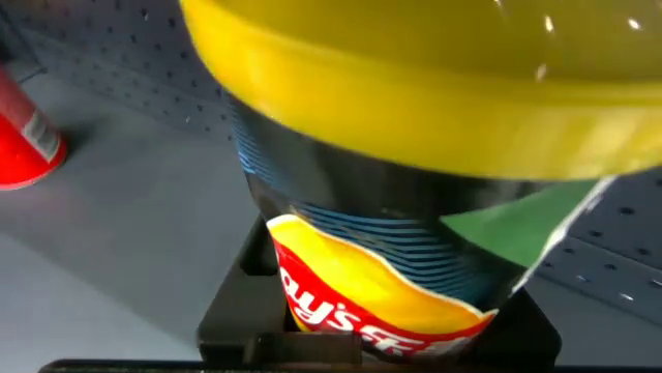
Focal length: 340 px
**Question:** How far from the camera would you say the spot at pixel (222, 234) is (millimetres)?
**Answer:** Somewhere near 263 millimetres.

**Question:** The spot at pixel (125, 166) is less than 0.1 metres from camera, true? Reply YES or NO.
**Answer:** NO

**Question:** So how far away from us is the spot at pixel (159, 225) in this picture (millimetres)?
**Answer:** Somewhere near 265 millimetres.

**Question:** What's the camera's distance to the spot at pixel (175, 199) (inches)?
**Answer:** About 11.1 inches from the camera.

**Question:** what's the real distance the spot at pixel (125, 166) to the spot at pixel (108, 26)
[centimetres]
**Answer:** 12.1 centimetres or so.

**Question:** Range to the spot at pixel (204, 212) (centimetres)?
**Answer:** About 27.5 centimetres.

